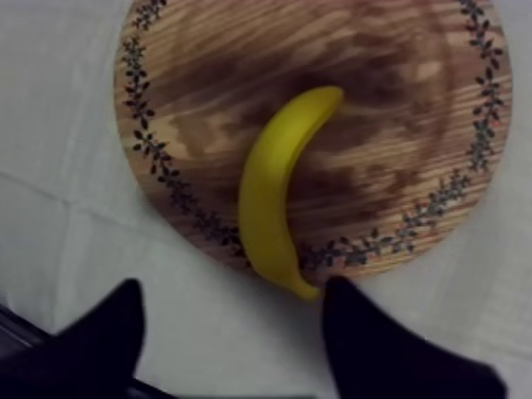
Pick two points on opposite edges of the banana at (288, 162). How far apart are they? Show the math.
Real size: about 12.6 cm
Edges: (274, 283), (296, 96)
Size in pixels = sqrt((296 - 274)^2 + (283 - 96)^2) = 188 px
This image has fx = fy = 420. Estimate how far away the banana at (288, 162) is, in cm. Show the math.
Distance from the camera = focal length * real size / size in pixels = 420 * 12.6 / 188 = 28.1 cm
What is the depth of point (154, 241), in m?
0.327
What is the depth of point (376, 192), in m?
0.284
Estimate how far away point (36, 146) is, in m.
0.340
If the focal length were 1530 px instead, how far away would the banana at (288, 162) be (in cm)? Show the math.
Distance from the camera = focal length * real size / size in pixels = 1530 * 12.6 / 188 = 102.5 cm
